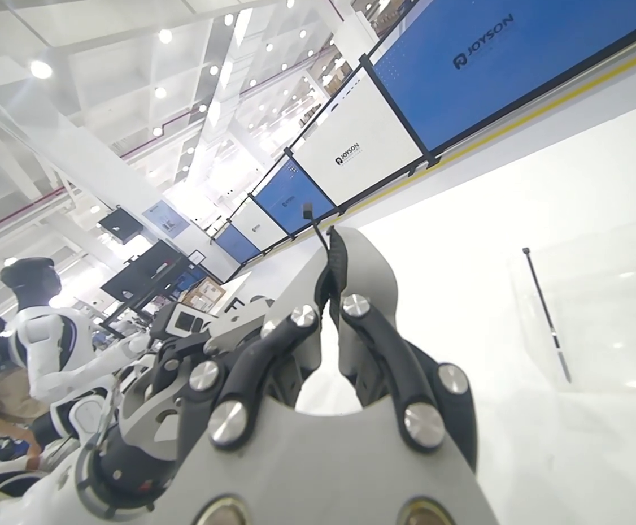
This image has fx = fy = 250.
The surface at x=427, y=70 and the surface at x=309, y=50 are 4.92 meters apart.
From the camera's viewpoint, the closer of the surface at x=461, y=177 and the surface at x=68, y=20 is the surface at x=461, y=177.
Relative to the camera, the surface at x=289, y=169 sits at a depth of 2.90 meters.
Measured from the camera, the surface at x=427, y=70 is 1.67 meters away.
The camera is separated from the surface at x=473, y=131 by 1.84 meters.
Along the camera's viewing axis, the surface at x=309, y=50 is 5.23 meters out.
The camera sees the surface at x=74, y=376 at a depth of 1.09 meters.
